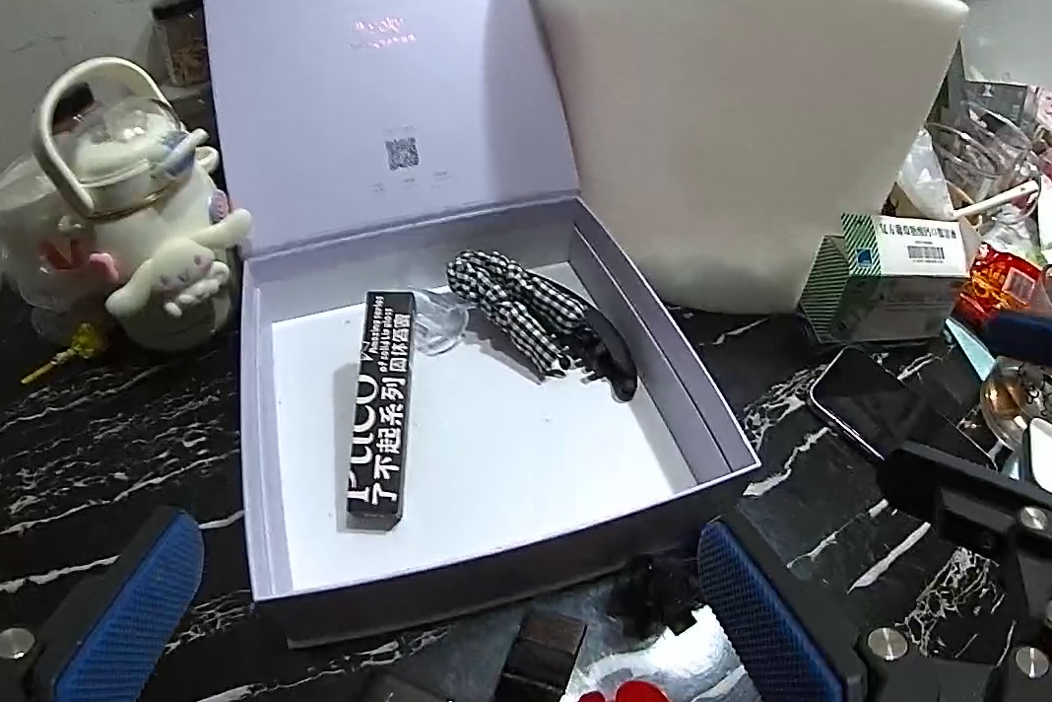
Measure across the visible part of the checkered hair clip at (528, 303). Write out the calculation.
Actual size ≈ 13.1 cm
Endpoints: (472, 250), (628, 399)
Size in the image = sqrt((628 - 472)^2 + (399 - 250)^2) = 216 px
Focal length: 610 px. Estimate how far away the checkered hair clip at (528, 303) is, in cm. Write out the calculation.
Distance = focal length * actual size / size in the image = 610 * 13.1 / 216 = 37.0 cm
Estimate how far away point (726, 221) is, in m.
0.349
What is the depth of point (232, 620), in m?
0.261
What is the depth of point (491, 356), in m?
0.368
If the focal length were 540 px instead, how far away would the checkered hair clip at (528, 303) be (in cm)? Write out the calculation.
Distance = focal length * actual size / size in the image = 540 * 13.1 / 216 = 32.8 cm
